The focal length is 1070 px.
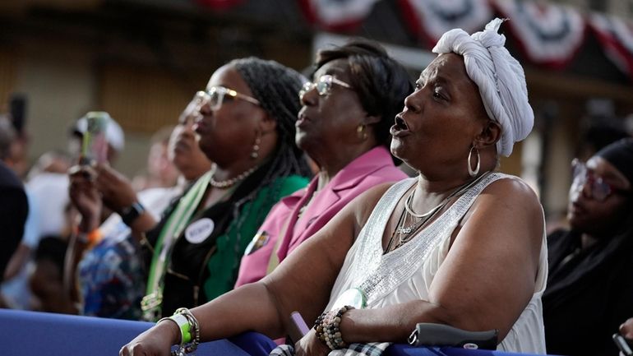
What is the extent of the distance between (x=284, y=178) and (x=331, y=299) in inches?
62.0

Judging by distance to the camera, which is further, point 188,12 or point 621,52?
point 621,52

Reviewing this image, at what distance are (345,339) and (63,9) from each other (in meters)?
12.1

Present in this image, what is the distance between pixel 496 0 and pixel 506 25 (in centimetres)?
37

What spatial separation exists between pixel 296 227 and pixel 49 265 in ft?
13.1

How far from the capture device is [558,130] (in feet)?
65.1

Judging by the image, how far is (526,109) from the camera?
121 inches

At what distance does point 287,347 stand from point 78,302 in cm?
321

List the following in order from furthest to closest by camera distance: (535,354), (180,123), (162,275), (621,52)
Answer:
(621,52)
(180,123)
(162,275)
(535,354)

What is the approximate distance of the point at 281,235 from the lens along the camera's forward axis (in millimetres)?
4039

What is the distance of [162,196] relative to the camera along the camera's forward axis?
247 inches

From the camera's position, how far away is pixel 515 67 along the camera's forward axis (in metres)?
3.10

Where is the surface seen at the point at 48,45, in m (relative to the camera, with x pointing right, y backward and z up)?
(-3.63, -14.45, 1.79)

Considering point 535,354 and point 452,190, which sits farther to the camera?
point 452,190

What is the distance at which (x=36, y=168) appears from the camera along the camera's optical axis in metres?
11.8

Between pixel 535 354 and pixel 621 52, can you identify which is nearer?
pixel 535 354

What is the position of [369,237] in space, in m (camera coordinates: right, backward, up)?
(0.16, -3.13, -0.17)

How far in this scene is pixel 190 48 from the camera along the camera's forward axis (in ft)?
50.6

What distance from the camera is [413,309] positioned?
270 centimetres

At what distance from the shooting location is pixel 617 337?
2.68 metres

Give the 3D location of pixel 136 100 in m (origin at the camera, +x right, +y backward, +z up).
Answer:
(-2.61, -15.45, 1.12)

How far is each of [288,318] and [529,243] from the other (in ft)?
2.53

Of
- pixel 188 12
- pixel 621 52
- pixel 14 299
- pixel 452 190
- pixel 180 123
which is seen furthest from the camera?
pixel 621 52
